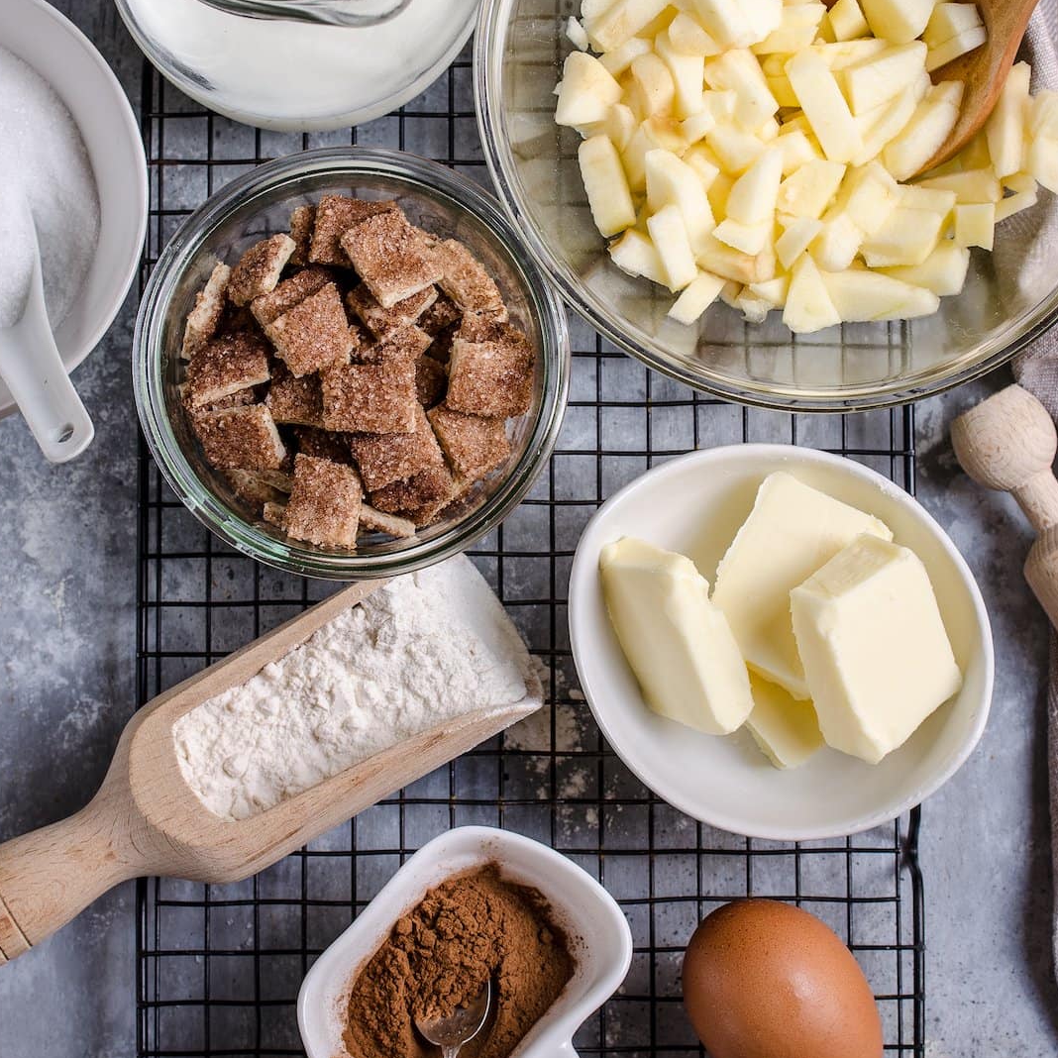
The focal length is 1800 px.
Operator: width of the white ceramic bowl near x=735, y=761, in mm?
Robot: approx. 107mm
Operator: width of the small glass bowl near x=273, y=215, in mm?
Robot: approx. 117mm
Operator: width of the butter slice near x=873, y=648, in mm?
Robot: approx. 39mm
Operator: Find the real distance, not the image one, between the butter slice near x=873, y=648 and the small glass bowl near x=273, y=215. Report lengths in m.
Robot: approx. 0.201m
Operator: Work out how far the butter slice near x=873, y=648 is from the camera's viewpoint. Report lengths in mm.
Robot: approx. 472mm
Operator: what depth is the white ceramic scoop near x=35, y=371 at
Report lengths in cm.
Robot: approx. 47.4cm
